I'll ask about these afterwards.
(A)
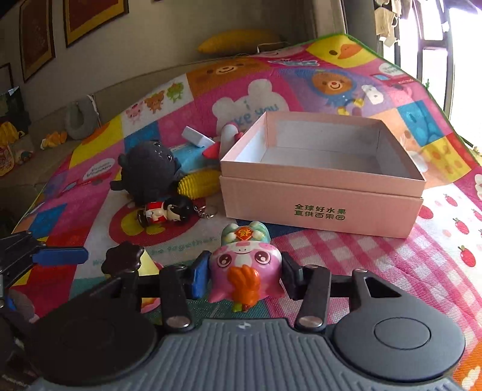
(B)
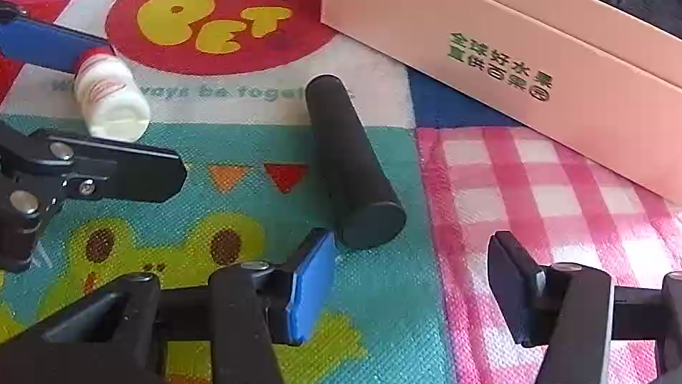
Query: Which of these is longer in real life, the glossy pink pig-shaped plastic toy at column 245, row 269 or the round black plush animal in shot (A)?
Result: the round black plush animal
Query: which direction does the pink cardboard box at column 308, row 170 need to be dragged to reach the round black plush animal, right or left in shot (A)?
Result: left
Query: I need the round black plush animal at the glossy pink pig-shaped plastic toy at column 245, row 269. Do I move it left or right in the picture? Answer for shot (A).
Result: right
